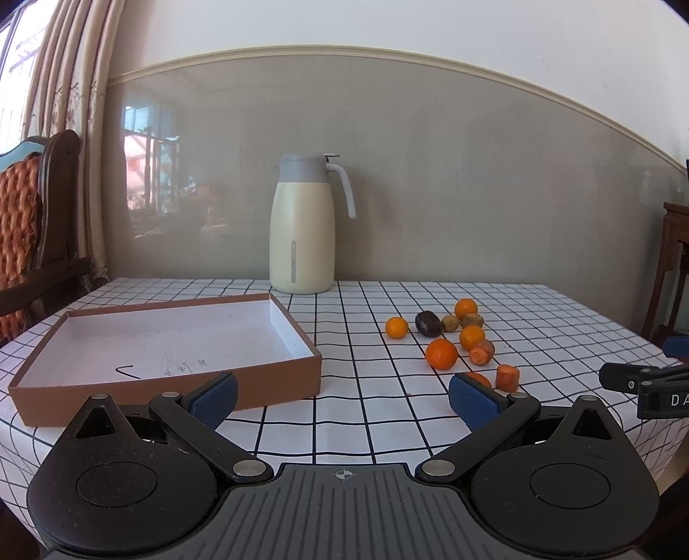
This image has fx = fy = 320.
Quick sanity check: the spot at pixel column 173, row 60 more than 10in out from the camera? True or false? True
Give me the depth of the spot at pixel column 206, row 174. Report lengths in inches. Approx. 27in
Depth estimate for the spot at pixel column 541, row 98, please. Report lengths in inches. Approx. 26in
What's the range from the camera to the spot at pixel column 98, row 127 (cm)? Approx. 57cm
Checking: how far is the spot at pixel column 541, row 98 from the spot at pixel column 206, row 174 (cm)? Approx. 92cm
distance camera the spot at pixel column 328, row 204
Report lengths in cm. Approx. 61cm
